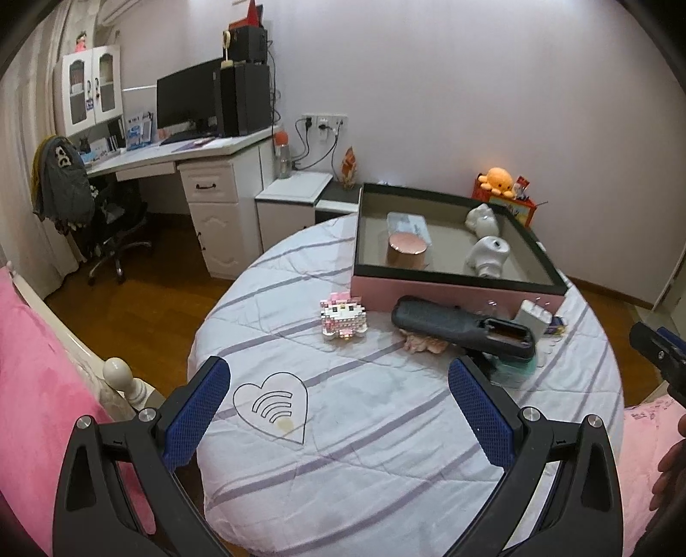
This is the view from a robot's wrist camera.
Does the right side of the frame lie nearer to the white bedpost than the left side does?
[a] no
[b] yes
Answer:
[a]
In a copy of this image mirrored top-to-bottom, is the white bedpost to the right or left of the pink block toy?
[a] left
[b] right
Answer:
[a]
